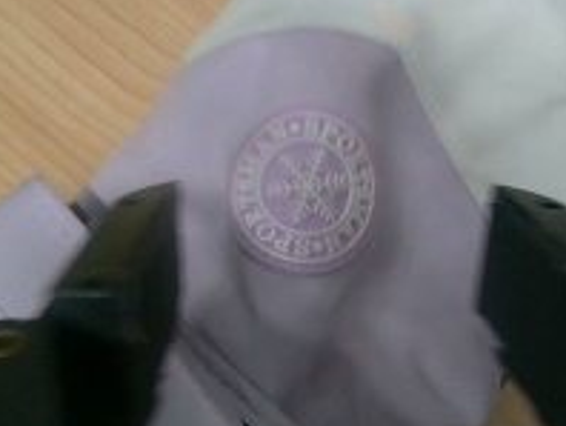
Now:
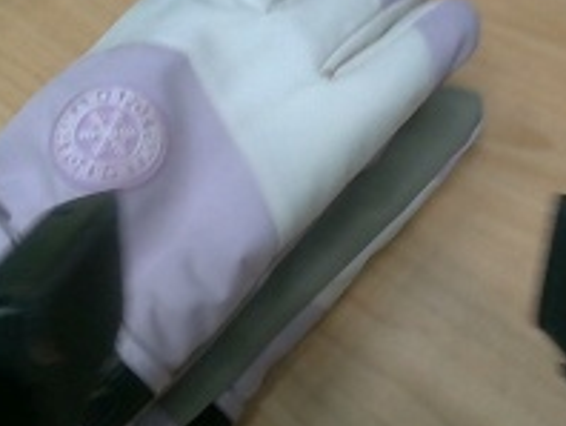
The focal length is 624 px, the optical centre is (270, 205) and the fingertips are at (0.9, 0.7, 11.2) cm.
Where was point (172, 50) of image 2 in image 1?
[376, 43]
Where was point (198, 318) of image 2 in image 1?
out of view
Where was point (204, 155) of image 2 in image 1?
[427, 205]
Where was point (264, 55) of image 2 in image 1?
[502, 52]
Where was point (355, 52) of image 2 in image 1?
out of view
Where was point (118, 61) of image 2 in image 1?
[298, 59]
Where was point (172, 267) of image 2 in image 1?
[403, 373]
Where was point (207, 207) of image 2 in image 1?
[433, 281]
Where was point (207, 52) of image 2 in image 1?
[423, 47]
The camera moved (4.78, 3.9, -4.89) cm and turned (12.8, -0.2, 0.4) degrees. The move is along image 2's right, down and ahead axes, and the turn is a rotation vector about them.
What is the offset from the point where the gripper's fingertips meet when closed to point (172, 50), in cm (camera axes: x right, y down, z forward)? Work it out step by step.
In image 1: (376, 43)
Lens distortion: small
Without the rotation = (376, 43) rotated by (-12.8, 0.2, -0.4) degrees = (374, 185)
Shift in x = 374 − 172 = 202 px
Pixels from centre = 374 − 270 = 104 px
Depth = (focal length × move right − pixels from centre × move ahead) / shift = (624 × 4.78 − 104 × (-4.89)) / 202 = (2982.72 − (-508.56)) / 202 = 3491.28 / 202 = 17.3 cm
Right of the camera = (x − centre x) × depth / focal length = (172 − 270) × 17.3 / 624 = -2.7 cm
Down from the camera = (y − centre y) × depth / focal length = (50 − 205) × 17.3 / 624 = -4.3 cm
Offset = (right, down, depth) − fingertips = (-2.7, -4.3, 17.3) − (0.9, 0.7, 11.2) = (-3.6, -5.0, 6.1) cm
Between the fingers? no
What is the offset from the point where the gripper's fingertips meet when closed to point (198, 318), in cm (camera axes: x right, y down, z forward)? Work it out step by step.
In image 1: out of view, so can't triangulate
Depth ≈ 14.5 cm
Right of the camera = (x − centre x) × depth / focal length = (198 − 270) × 14.5 / 624 = -1.7 cm
Down from the camera = (y − centre y) × depth / focal length = (318 − 205) × 14.5 / 624 = 2.6 cm
Offset = (right, down, depth) − fingertips = (-1.7, 2.6, 14.5) − (0.9, 0.7, 11.2) = (-2.6, 1.9, 3.3) cm
Between the fingers? no
